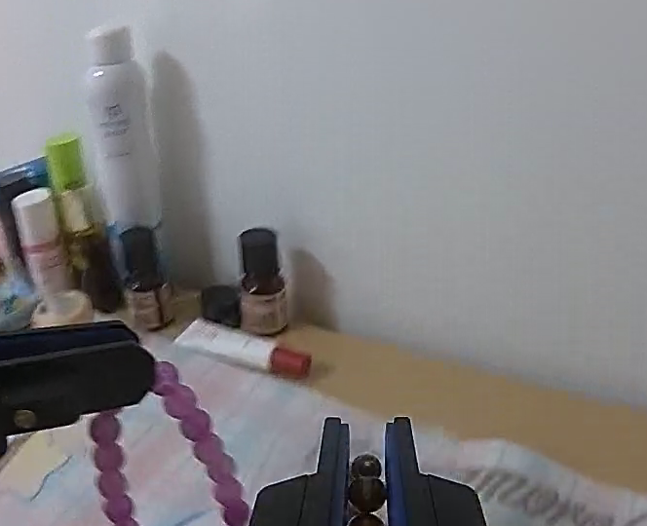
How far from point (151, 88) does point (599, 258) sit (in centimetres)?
37.7

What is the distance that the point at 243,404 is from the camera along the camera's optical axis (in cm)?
40.4

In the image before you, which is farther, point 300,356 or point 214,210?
point 214,210

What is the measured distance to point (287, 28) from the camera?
405mm

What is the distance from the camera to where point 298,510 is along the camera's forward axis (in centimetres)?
8.8

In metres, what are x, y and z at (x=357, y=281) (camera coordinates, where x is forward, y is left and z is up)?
(0.470, -0.026, -0.014)

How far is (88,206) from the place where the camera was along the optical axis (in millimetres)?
475

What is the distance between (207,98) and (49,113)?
0.689 feet

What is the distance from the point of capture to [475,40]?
0.349m

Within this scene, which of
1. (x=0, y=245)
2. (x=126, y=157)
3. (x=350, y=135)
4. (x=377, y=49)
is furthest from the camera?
(x=0, y=245)

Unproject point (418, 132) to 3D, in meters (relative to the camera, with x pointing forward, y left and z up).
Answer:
(0.394, -0.063, 0.088)

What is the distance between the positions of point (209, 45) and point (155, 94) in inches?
2.88

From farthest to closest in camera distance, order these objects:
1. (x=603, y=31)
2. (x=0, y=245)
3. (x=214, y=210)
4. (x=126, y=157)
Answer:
1. (x=0, y=245)
2. (x=214, y=210)
3. (x=126, y=157)
4. (x=603, y=31)

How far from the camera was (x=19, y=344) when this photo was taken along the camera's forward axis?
0.148 meters

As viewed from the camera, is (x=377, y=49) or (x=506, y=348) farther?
(x=506, y=348)

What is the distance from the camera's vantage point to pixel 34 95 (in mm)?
555

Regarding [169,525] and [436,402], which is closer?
[169,525]

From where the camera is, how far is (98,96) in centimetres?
42.8

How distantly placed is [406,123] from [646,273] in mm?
190

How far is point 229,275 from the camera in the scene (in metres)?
0.532

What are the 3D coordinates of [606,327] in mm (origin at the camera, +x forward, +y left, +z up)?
(383, -197, -44)

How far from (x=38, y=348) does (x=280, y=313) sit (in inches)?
12.75

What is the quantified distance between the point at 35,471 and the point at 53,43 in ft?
1.286
